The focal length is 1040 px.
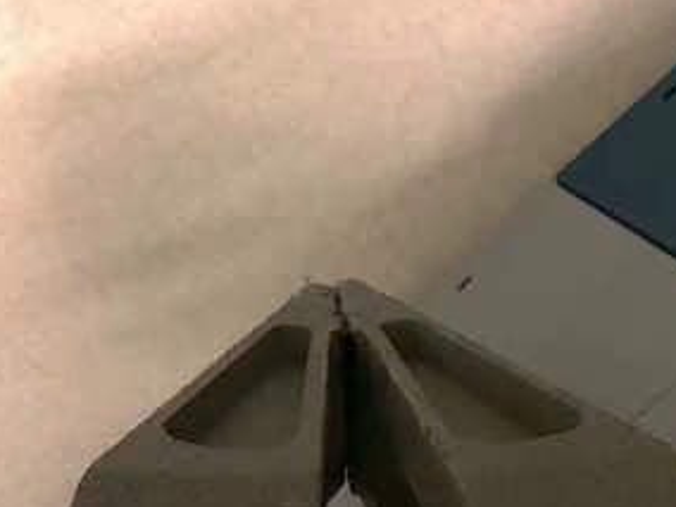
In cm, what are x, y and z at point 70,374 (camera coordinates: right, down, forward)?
(-5.4, 2.4, 20.9)

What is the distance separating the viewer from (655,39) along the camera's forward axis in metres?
0.207

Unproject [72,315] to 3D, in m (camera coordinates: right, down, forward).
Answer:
(-0.053, 0.012, 0.206)

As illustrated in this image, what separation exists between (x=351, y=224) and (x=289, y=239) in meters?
0.013

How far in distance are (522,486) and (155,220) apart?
0.430ft

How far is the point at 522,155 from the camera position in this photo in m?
0.210

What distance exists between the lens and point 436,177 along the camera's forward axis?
20.8cm

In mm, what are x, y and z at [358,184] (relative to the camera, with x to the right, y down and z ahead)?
(4, -14, 207)

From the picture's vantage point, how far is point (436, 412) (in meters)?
0.100

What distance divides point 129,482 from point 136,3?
128 mm

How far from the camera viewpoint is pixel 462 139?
0.207 meters

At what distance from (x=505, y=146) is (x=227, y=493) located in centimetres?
13.8

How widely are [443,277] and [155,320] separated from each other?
2.31 inches

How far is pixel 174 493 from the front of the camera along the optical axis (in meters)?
0.083

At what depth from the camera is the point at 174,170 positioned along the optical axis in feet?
0.659

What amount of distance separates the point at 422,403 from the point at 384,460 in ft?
0.066

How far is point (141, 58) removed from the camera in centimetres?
19.4

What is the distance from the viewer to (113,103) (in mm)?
196
